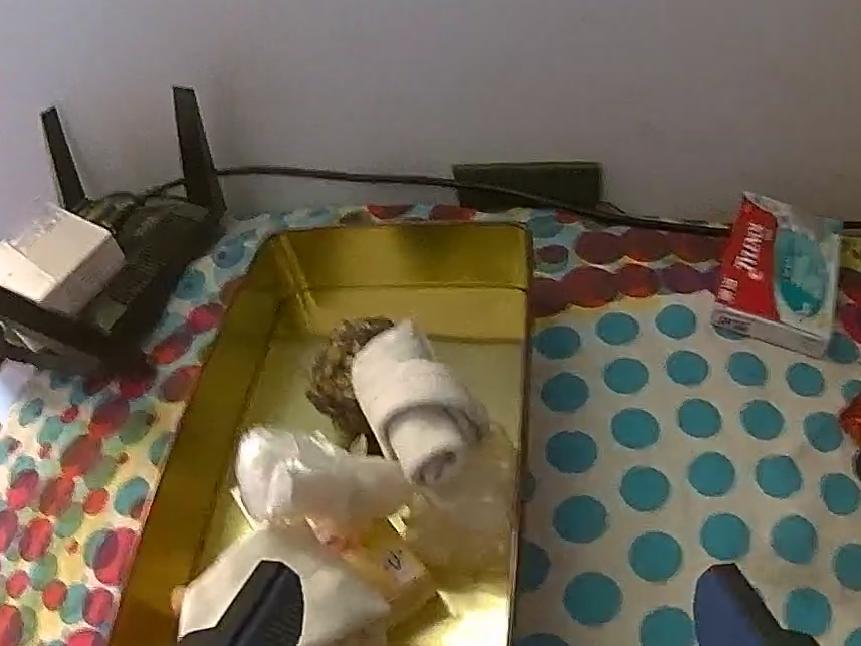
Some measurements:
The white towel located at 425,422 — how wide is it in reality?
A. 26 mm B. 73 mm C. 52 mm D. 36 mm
D. 36 mm
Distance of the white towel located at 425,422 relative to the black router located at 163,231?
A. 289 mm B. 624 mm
A. 289 mm
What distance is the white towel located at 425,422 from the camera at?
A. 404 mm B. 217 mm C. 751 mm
B. 217 mm
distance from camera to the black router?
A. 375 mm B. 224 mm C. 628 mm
A. 375 mm
